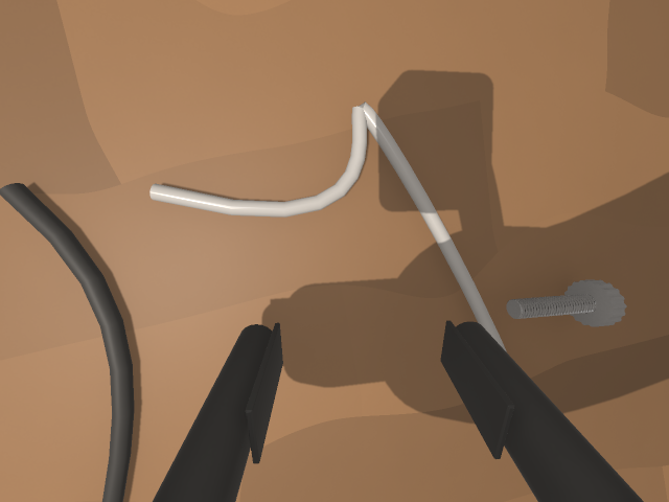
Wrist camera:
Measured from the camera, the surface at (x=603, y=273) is 12.3cm away.
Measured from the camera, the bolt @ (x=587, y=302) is 10.8cm away.
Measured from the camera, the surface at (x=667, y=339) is 13.3cm away.
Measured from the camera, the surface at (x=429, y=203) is 10.1cm away.
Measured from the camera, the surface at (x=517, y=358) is 12.1cm away.
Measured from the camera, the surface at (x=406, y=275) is 10.8cm away.
